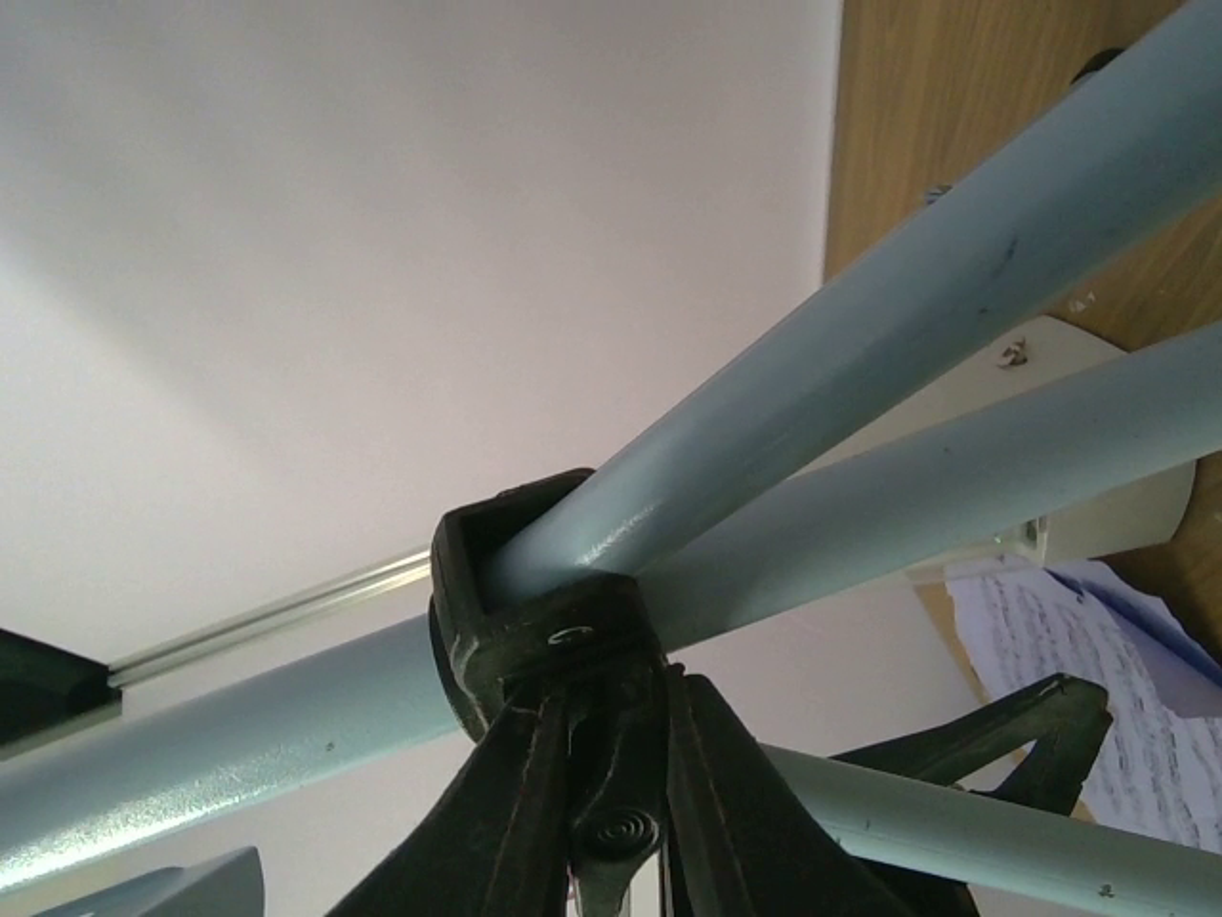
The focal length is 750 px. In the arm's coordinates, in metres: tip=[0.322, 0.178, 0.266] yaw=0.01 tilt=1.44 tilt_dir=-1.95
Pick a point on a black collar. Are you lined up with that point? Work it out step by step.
Black collar: pixel (545, 619)
Spot straight below the gripper: right of the picture
Error right in the picture ≈ -0.017 m
Error up in the picture ≈ 0.008 m
Picture right, in the arm's axes = (cos(yaw), sin(yaw)) = (cos(0.01), sin(0.01)) = (1.000, 0.010)
Picture up, in the arm's axes = (-sin(yaw), cos(yaw)) = (-0.010, 1.000)
Move = error right * picture right + error up * picture up = -0.017 * (1.000, 0.010) + 0.008 * (-0.010, 1.000) = (-0.017, 0.008) m
New position = tip + move = (0.322, 0.178) + (-0.017, 0.008) = (0.305, 0.186) m
Distance to move = sqrt((-0.017)^2 + 0.008^2) = 0.019 m
Lined up (within 0.02 m)? 0.019 < 0.02, so yes
